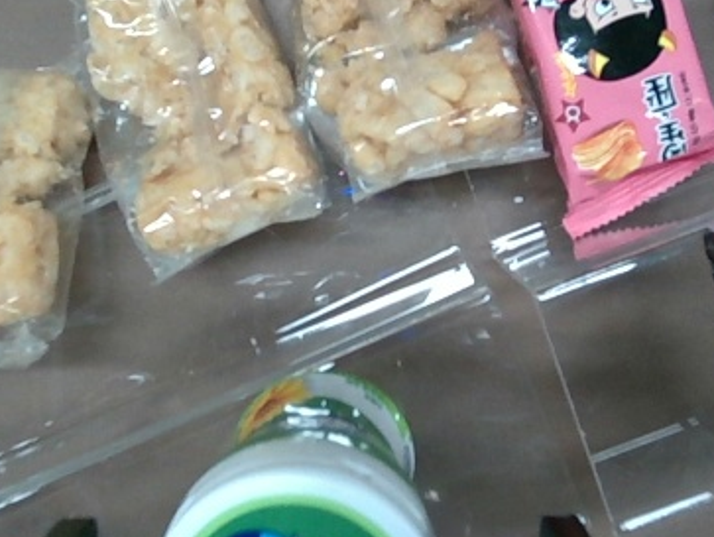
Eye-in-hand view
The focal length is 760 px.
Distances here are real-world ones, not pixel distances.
As the crow flies, the point at column 524, row 345 to the point at column 600, row 480 is 6.5 centimetres.
In this image, the depth of the point at column 524, row 345 is roughly 30.2 centimetres.
The point at column 48, row 484 appears at a camera distance of 31.4 centimetres.
Of the point at column 600, row 480 and the point at column 362, row 425, the one nearer the lens is the point at column 362, row 425.
In this image, the depth of the point at column 650, row 207 is roughly 26.7 centimetres.
The distance from the camera to the point at column 221, row 351 is 30.7 centimetres.
